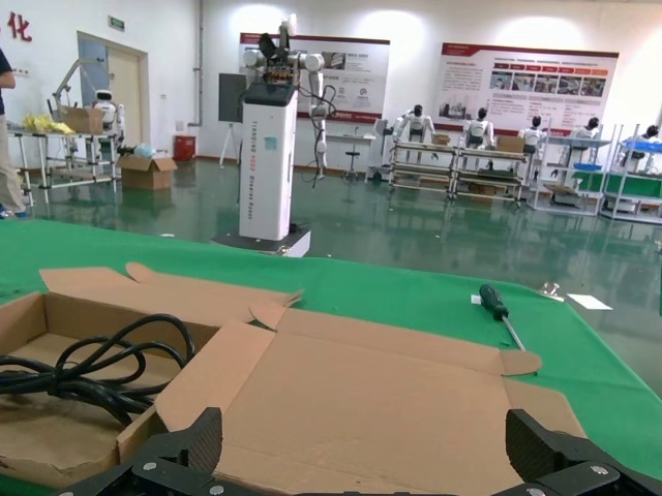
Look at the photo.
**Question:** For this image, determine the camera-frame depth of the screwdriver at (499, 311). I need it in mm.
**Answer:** 629

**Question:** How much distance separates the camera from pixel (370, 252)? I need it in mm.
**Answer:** 3567

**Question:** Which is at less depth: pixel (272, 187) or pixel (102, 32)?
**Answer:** pixel (272, 187)

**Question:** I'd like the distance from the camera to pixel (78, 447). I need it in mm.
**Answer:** 327

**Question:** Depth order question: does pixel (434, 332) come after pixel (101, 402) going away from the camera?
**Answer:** Yes.

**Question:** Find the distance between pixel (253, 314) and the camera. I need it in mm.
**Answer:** 444

